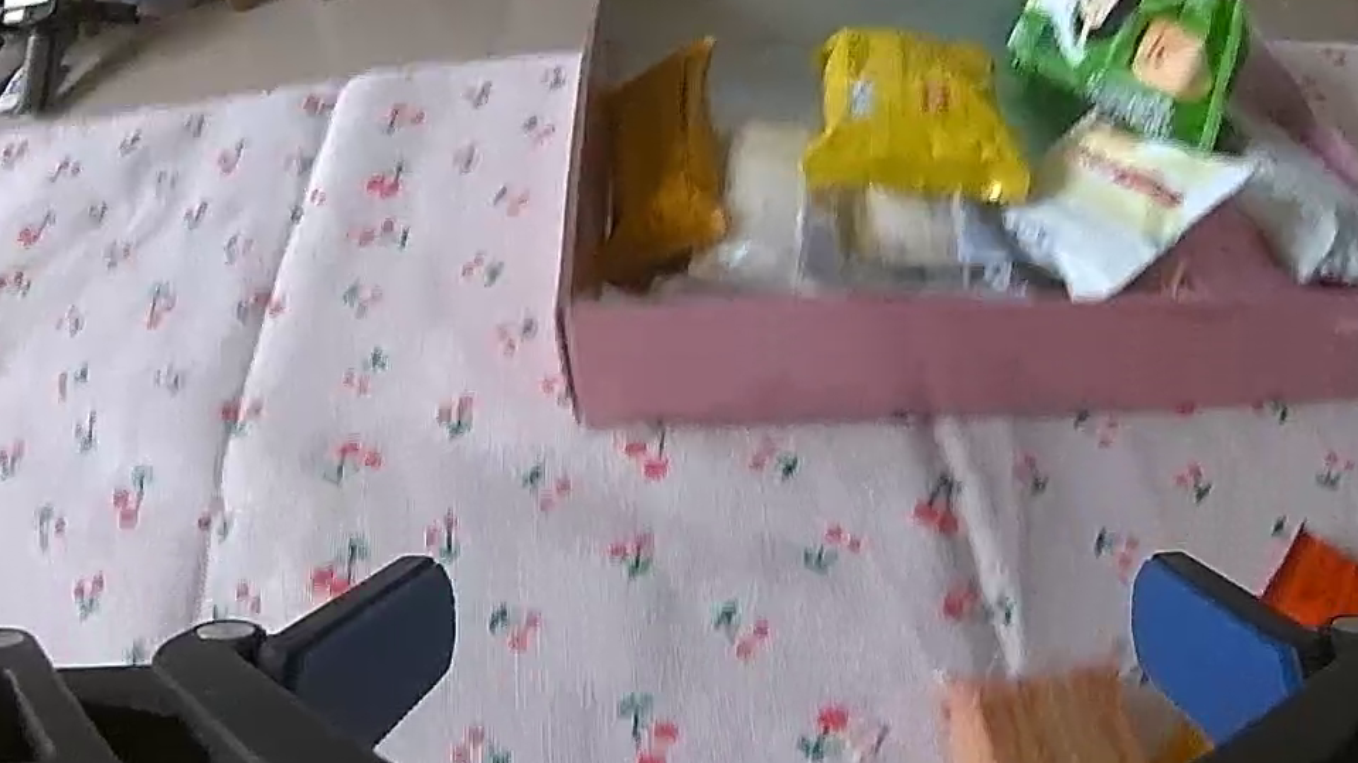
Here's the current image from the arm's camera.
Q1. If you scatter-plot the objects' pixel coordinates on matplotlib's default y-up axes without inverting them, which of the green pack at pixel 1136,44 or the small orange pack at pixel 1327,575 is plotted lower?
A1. The green pack.

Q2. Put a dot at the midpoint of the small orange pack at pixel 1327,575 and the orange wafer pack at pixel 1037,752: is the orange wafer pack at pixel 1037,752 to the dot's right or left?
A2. Left.

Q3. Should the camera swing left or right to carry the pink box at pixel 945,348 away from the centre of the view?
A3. Left.

